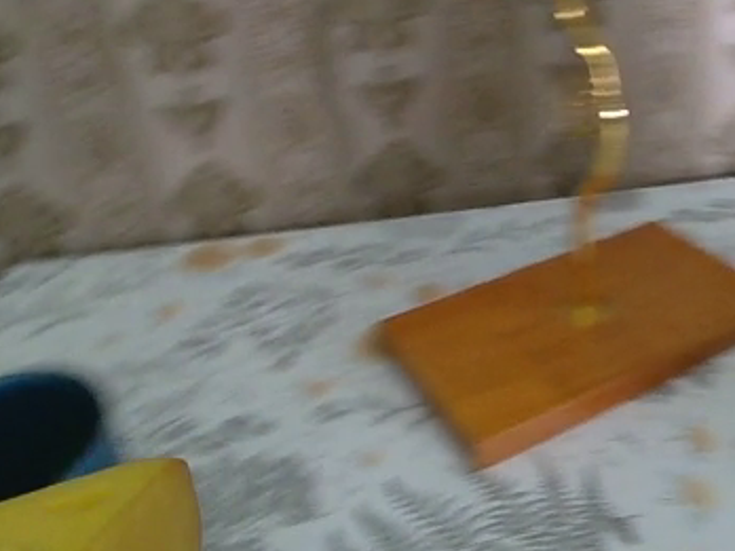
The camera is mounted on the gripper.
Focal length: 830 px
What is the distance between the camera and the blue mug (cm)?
about 34.8 centimetres
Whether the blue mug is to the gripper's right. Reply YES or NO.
NO
